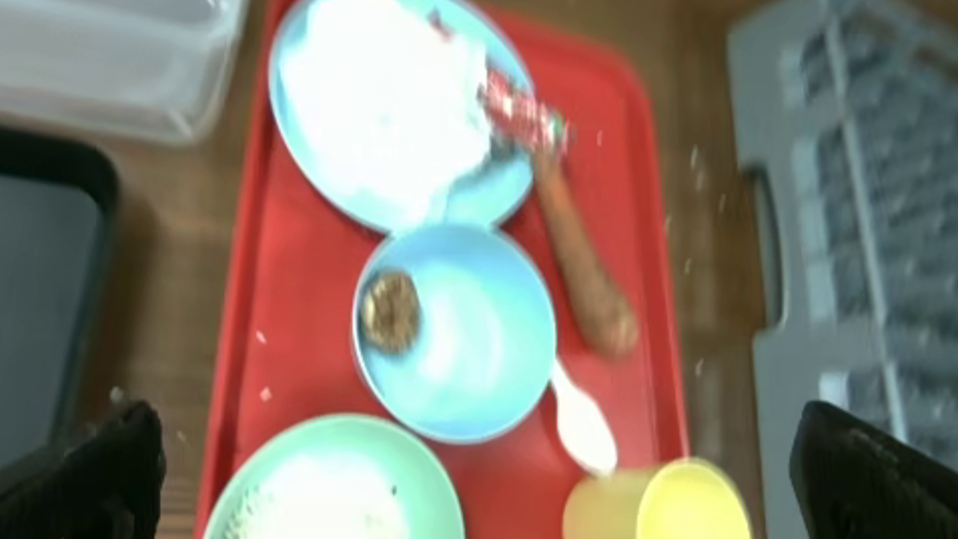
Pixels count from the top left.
What's the z-distance of the yellow cup at pixel (662,513) from the camera?
=> 13.5in
From this photo, how wide is the light blue bowl at pixel (461,389)?
=> 4.4in
How far back from the lens is the white spoon at pixel (586,433)?
=> 15.8in
